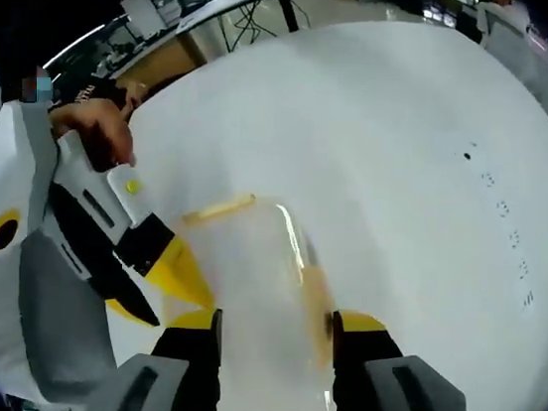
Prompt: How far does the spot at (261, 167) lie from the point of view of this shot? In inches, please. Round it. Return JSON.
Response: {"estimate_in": 10}

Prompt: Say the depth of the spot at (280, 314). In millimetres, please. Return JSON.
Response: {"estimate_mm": 181}

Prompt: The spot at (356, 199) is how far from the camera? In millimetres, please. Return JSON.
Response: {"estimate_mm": 206}

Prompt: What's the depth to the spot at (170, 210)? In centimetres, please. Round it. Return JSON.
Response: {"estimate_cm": 27}

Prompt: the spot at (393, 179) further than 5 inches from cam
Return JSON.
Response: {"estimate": true}

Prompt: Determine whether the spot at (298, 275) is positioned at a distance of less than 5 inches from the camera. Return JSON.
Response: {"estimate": false}

